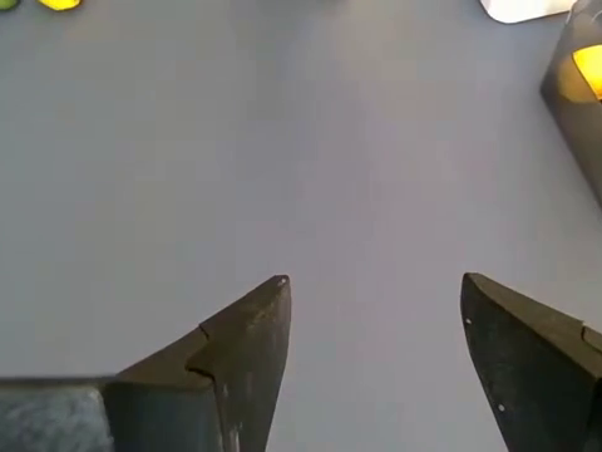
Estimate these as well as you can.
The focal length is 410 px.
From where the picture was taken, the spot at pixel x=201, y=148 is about 39 cm away.
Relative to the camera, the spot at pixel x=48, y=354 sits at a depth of 31 cm.
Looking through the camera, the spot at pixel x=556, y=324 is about 7 cm away.
